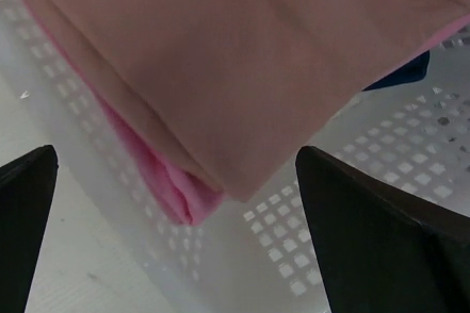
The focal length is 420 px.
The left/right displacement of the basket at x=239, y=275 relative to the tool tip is 35 mm right.
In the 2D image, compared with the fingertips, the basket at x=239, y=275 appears lower.
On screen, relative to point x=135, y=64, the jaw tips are lower.
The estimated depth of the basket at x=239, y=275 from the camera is 238 mm.
